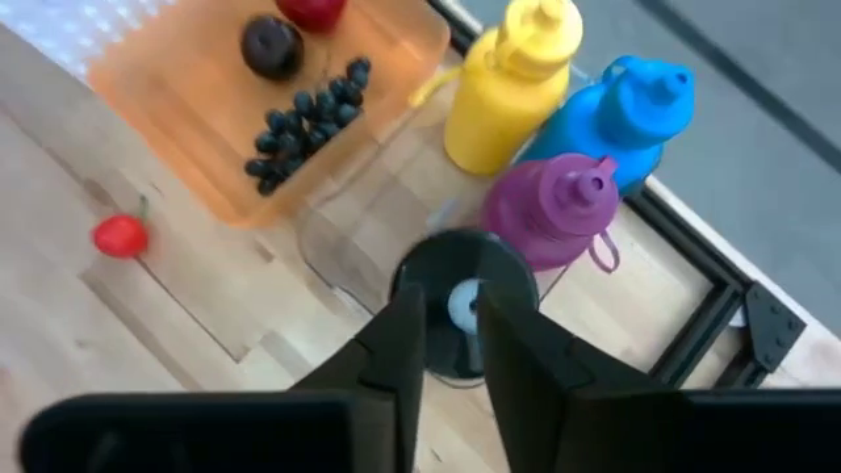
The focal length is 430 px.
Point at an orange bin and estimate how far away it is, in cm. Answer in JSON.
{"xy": [174, 78], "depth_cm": 41.1}
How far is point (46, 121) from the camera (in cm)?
39.6
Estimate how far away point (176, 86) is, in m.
0.411
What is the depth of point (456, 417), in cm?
37.7
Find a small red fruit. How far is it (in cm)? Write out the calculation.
Position in the image: (121, 237)
Endpoints: (116, 215), (137, 254)
Apparent span = sqrt((137 - 116)**2 + (254 - 215)**2) = 44 px
Physical span ~ 3.7 cm
Depth = focal length * physical span / apparent span = 430 * 3.7 / 44 = 36.2 cm
